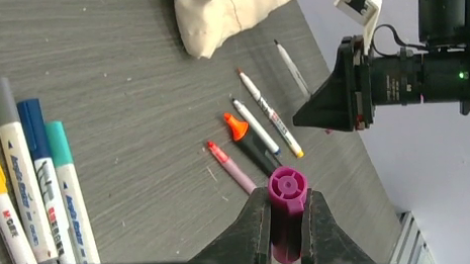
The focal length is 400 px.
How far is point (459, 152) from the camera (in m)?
0.705
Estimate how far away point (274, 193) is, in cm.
12.2
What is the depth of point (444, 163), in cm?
72.3
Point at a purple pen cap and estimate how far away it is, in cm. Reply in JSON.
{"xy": [287, 184], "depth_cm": 12.3}
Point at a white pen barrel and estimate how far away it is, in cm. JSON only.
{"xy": [0, 204], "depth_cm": 21.9}
